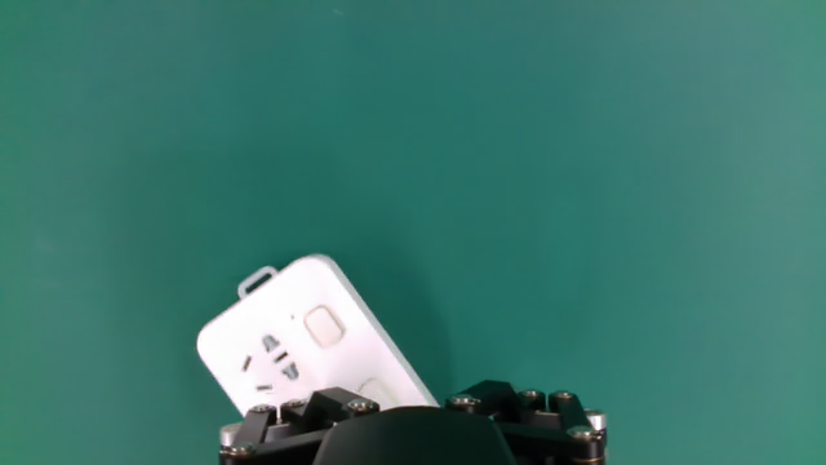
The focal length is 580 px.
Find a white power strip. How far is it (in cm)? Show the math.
Location: (300, 341)
Opposite edges: (243, 413), (375, 317)
Span in pixels = sqrt((375 - 243)^2 + (413 - 317)^2) = 163 px
True span: about 7.5 cm
Distance = focal length * true span / span in pixels = 580 * 7.5 / 163 = 26.7 cm
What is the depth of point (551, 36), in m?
0.297
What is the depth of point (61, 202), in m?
0.299
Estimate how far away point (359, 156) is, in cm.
29.8
